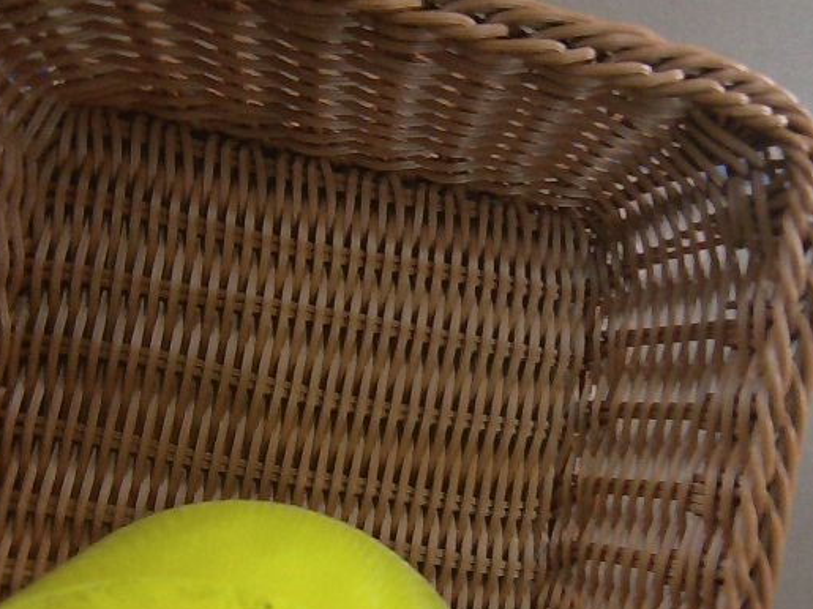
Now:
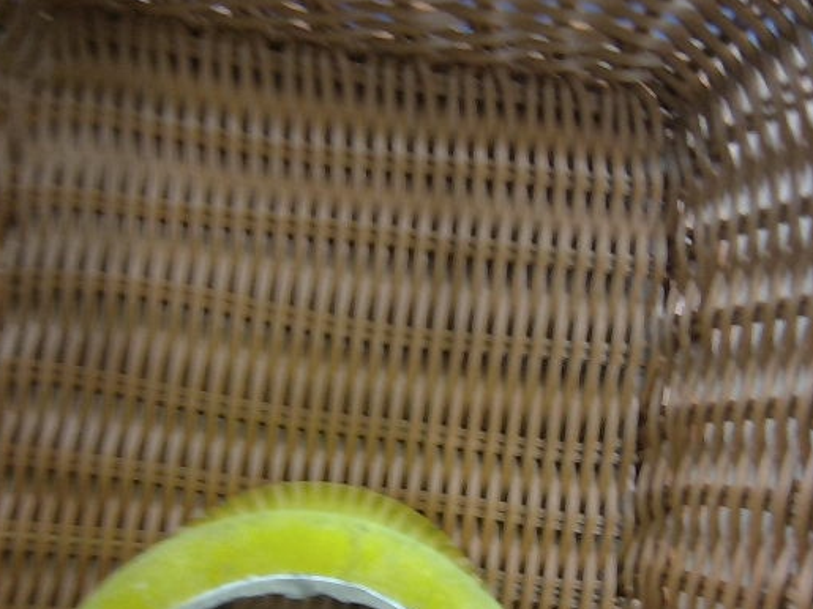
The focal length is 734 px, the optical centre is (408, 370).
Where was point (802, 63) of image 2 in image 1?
[698, 219]
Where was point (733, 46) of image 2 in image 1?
[647, 194]
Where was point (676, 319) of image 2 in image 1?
[589, 404]
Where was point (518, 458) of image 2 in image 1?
[455, 513]
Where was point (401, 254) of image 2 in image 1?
[368, 338]
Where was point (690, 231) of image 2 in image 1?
[604, 333]
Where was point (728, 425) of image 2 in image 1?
[624, 498]
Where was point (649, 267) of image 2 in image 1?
[570, 360]
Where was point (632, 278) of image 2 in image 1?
[555, 368]
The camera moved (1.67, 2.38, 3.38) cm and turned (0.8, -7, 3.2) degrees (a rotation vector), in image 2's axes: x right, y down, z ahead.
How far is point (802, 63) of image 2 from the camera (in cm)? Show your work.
In image 1: (698, 219)
Lens distortion: small
Without the rotation = (698, 219) rotated by (-0.8, 7, -3.2) degrees = (797, 202)
Parallax in y = 202 - 63 = 139 px
Pixels from centre = 202 - 370 = -168 px
Depth = (focal length × move down - pixels from centre × move ahead) / parallax = (734 × 2.38 - (-168) × 3.38) / 139 = (1746.92 - (-567.84)) / 139 = 2314.76 / 139 = 16.7 cm
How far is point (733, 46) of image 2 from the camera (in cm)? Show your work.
In image 1: (647, 194)
Lens distortion: small
Without the rotation = (647, 194) rotated by (-0.8, 7, -3.2) degrees = (739, 180)
Parallax in y = 180 - 46 = 134 px
Pixels from centre = 180 - 370 = -190 px
Depth = (focal length × move down - pixels from centre × move ahead) / parallax = (734 × 2.38 - (-190) × 3.38) / 134 = (1746.92 - (-642.2)) / 134 = 2389.12 / 134 = 17.8 cm
